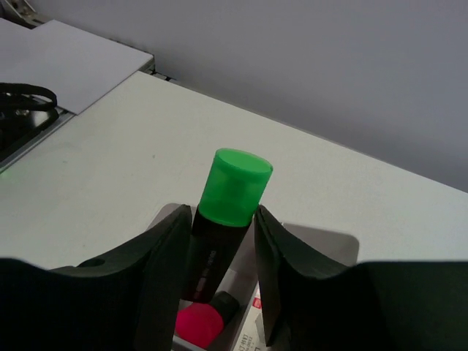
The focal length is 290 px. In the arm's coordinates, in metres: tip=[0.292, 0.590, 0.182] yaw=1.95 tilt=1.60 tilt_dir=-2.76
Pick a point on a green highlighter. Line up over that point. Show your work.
Green highlighter: pixel (232, 186)
Going straight down, the gripper lands at: (222, 211)
Error right in the picture ≈ 0.000 m
Error up in the picture ≈ -0.008 m (measured parallel to the ground, though from here the point appears above the landing spot)
Picture right, in the arm's axes = (cos(yaw), sin(yaw)) = (cos(1.95), sin(1.95)) = (-0.370, 0.929)
Picture up, in the arm's axes = (-sin(yaw), cos(yaw)) = (-0.929, -0.370)
Move = error right * picture right + error up * picture up = 0.000 * (-0.370, 0.929) + (-0.008) * (-0.929, -0.370) = (0.007, 0.003) m
Goal = tip + move = (0.292, 0.590) + (0.007, 0.003) = (0.299, 0.593) m
Distance to move = sqrt(0.007^2 + 0.003^2) = 0.008 m
Lined up before moving (within 0.02 m)? 0.008 < 0.02, so yes
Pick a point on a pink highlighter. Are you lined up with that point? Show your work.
Pink highlighter: pixel (197, 324)
Going straight down, the gripper lands at: (222, 211)
Error right in the picture ≈ -0.005 m
Error up in the picture ≈ -0.040 m
Picture right, in the arm's axes = (cos(yaw), sin(yaw)) = (cos(1.95), sin(1.95)) = (-0.370, 0.929)
Picture up, in the arm's axes = (-sin(yaw), cos(yaw)) = (-0.929, -0.370)
Move = error right * picture right + error up * picture up = -0.005 * (-0.370, 0.929) + (-0.040) * (-0.929, -0.370) = (0.039, 0.010) m
Goal = tip + move = (0.292, 0.590) + (0.039, 0.010) = (0.331, 0.600) m
Distance to move = sqrt(0.039^2 + 0.010^2) = 0.040 m
Lined up (within 0.02 m)? 0.040 >= 0.02, so no
